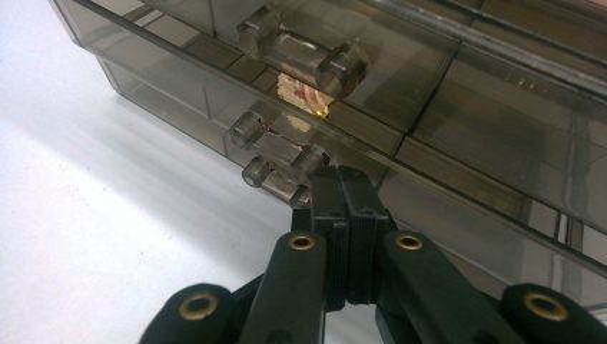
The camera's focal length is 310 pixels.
Query: Give the depth of the point at <467, 105> relative to the camera. Report lengths in inches.
Result: Roughly 3.0 in.
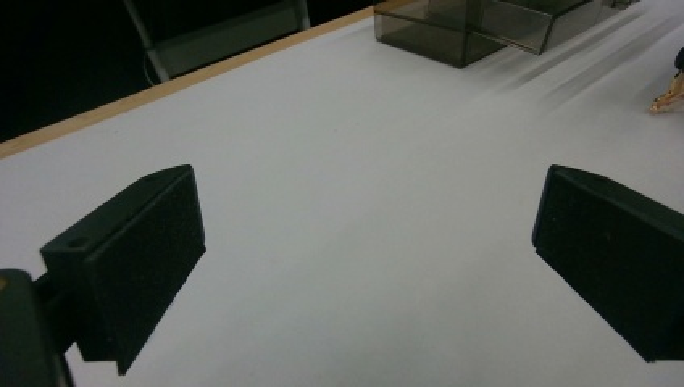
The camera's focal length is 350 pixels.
Query: Give the depth of the point at <266, 23> relative to the camera. Report lengths in inches.
Result: Roughly 59.7 in.
